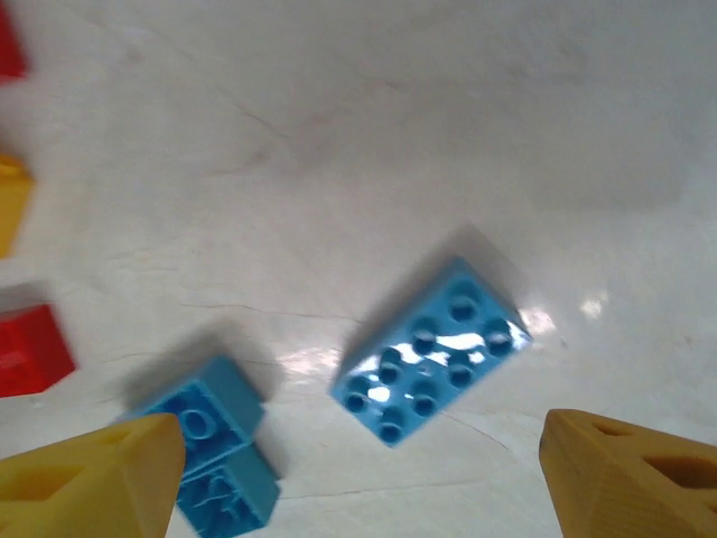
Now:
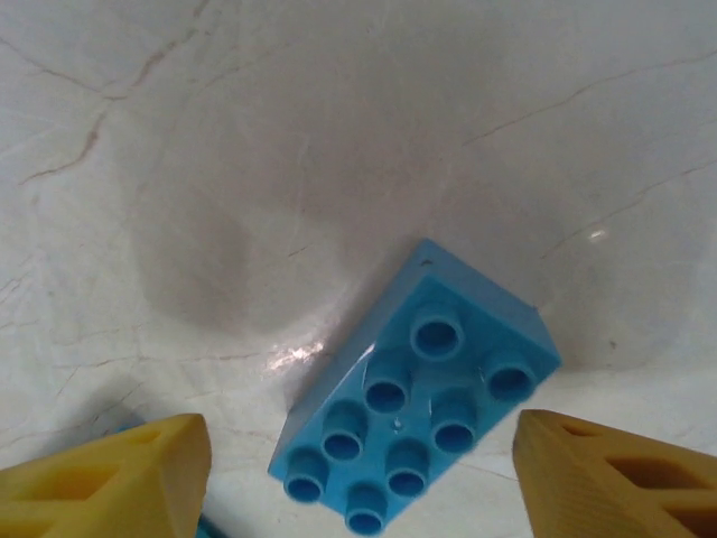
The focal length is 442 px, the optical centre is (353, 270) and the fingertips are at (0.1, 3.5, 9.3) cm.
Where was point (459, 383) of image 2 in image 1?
[469, 345]
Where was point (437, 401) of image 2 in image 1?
[452, 356]
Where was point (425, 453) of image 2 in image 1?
[437, 390]
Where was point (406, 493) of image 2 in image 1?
[422, 413]
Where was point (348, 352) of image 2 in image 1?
[394, 321]
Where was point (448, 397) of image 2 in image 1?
[459, 353]
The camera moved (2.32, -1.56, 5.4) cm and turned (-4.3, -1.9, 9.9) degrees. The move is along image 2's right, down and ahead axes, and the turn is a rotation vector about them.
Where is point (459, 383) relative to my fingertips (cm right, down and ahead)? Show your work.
In image 1: (469, 345)
Lens distortion: small
Without the rotation = (469, 345) rotated by (4.3, 1.9, -9.9) degrees = (492, 290)
Disparity in y = 290 - 383 = -93 px
Pixels from centre = 290 - 270 = 20 px
Depth = (focal length * move down - pixels from centre * move ahead) / disparity = (442 * (-1.56) - 20 * 5.4) / (-93) = (-689.52 - 108) / (-93) = -797.52 / (-93) = 8.6 cm
Right of the camera = (x - centre x) * depth / focal length = (459 - 353) * 8.6 / 442 = 2.1 cm
Down from the camera = (y - centre y) * depth / focal length = (383 - 270) * 8.6 / 442 = 2.2 cm
Offset = (right, down, depth) - fingertips = (2.1, 2.2, 8.6) - (0.1, 3.5, 9.3) = (2.0, -1.3, -0.7) cm
Between the fingers? maybe
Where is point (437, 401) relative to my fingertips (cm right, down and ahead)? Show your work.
In image 1: (452, 356)
Lens distortion: small
Without the rotation = (452, 356) rotated by (4.3, 1.9, -9.9) degrees = (477, 303)
Disparity in y = 303 - 401 = -98 px
Pixels from centre = 303 - 270 = 33 px
Depth = (focal length * move down - pixels from centre * move ahead) / disparity = (442 * (-1.56) - 33 * 5.4) / (-98) = (-689.52 - 178.2) / (-98) = -867.72 / (-98) = 8.9 cm
Right of the camera = (x - centre x) * depth / focal length = (437 - 353) * 8.9 / 442 = 1.7 cm
Down from the camera = (y - centre y) * depth / focal length = (401 - 270) * 8.9 / 442 = 2.6 cm
Offset = (right, down, depth) - fingertips = (1.7, 2.6, 8.9) - (0.1, 3.5, 9.3) = (1.6, -0.9, -0.4) cm
Between the fingers? yes
